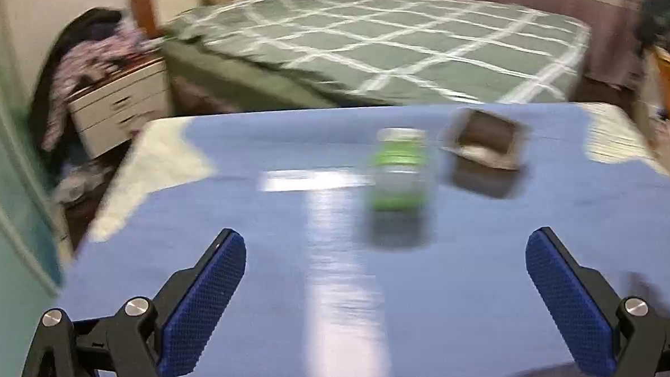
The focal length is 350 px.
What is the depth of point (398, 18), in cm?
173.0
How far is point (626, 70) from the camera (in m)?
2.262
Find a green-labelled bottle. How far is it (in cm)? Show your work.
Position in the image: (397, 176)
Endpoints: (373, 169), (424, 169)
Size in pixels = 424 − 373 = 51 px
Real size ≈ 3.9 cm
Depth = focal length × real size ÷ size in pixels = 350 × 3.9 ÷ 51 = 26.8 cm
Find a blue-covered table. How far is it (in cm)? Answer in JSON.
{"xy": [441, 331], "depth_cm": 18.9}
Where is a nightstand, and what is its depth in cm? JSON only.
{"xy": [120, 106], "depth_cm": 143.4}
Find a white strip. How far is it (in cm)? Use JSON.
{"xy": [312, 182], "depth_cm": 31.5}
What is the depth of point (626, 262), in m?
0.214
